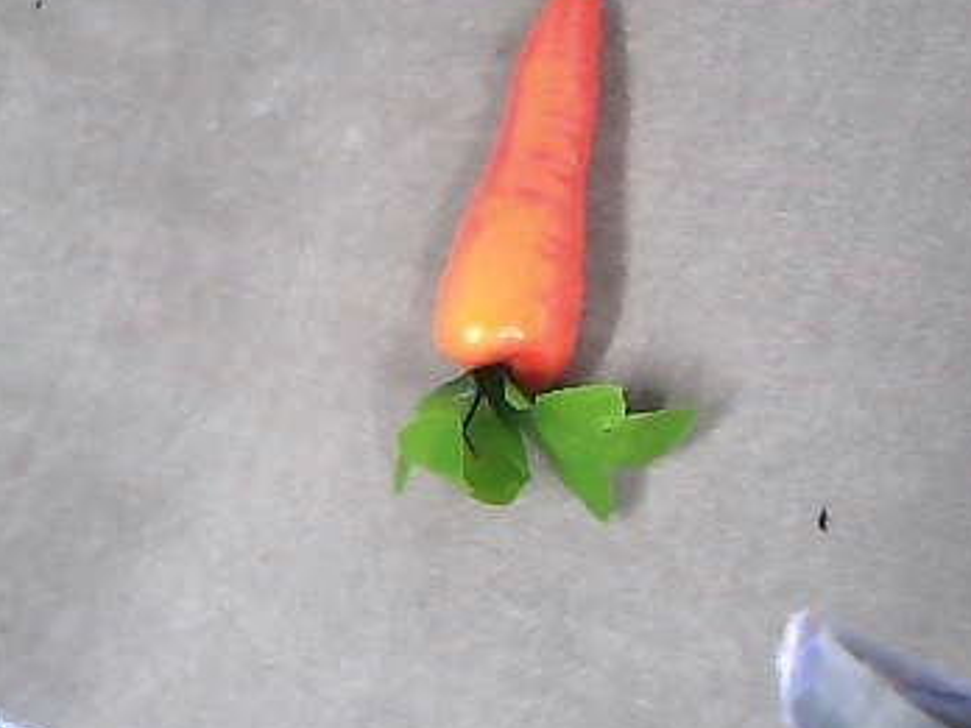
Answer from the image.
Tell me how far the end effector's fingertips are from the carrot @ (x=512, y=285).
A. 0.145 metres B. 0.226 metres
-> B. 0.226 metres
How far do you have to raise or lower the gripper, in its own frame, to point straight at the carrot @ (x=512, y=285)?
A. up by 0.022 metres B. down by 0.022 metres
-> B. down by 0.022 metres
